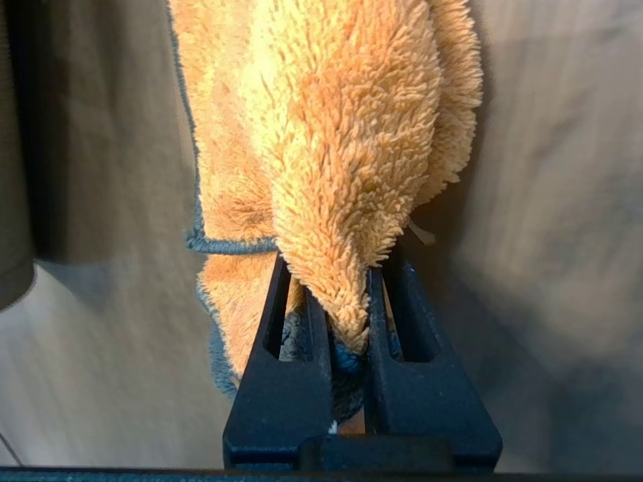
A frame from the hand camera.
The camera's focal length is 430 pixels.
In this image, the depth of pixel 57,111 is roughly 0.213 m.
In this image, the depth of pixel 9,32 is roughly 0.211 m.
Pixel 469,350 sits 0.131 m from the camera.
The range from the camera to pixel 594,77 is 0.088 m.
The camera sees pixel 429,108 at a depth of 0.092 m.
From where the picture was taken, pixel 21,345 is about 0.460 m away.
